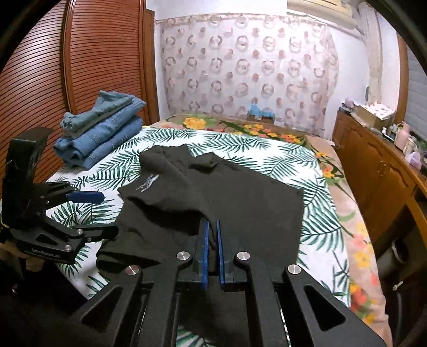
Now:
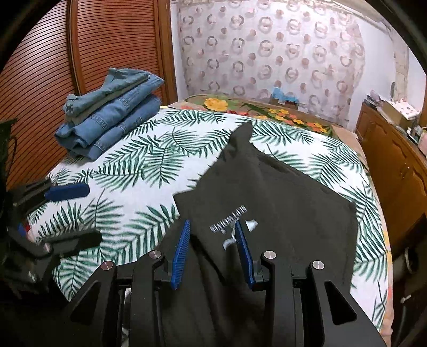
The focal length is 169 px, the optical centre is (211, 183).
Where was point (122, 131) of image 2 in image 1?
[111, 146]
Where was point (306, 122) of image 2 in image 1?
[280, 134]
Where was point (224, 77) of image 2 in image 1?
[204, 96]
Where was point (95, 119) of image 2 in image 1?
[89, 135]
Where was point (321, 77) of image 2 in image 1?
[296, 90]
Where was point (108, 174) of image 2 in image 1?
[101, 179]
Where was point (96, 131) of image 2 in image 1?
[91, 145]
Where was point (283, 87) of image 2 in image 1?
[259, 103]
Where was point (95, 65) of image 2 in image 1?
[85, 85]
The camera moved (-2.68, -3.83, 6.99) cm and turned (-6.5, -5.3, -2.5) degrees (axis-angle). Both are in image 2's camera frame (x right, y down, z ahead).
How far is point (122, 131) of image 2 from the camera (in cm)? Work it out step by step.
In image 1: (111, 146)
Lens distortion: too large to triangulate
Estimated depth ≈ 33.0 cm
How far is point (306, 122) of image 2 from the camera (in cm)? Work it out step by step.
In image 1: (280, 134)
Lens distortion: too large to triangulate
Estimated depth ≈ 100.7 cm
